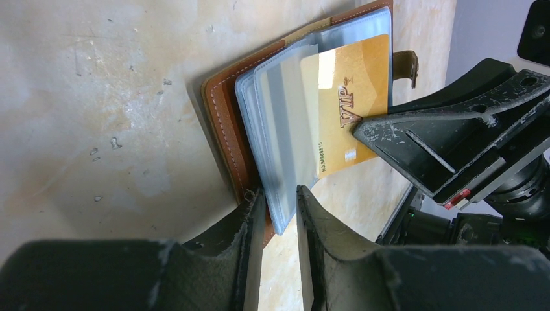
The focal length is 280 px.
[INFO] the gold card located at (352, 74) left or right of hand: right
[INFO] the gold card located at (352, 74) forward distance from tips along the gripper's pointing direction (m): 0.059
